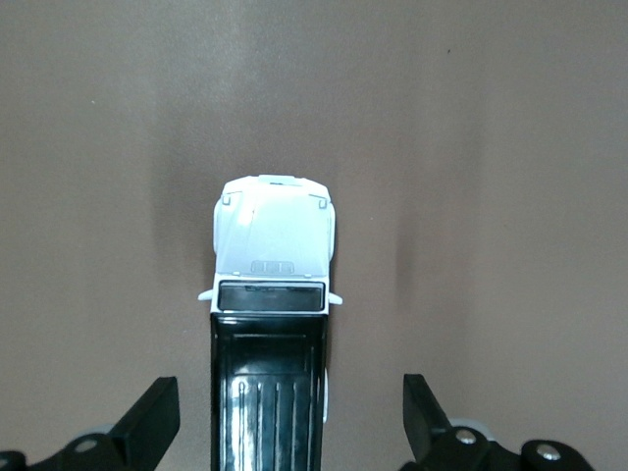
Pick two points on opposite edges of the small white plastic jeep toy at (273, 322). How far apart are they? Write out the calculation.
Real size ≈ 4.3 cm
Edges: (210, 321), (327, 323)
Size in the image = √((327 - 210)² + (323 - 321)²) = 117 px
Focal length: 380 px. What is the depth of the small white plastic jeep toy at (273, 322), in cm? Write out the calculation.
Distance = focal length × real size / size in the image = 380 × 4.3 / 117 = 14.0 cm
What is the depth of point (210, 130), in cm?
17.7
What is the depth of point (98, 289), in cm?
18.2
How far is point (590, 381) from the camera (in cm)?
20.7
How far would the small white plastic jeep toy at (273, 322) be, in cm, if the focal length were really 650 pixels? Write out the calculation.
Distance = focal length × real size / size in the image = 650 × 4.3 / 117 = 23.9 cm
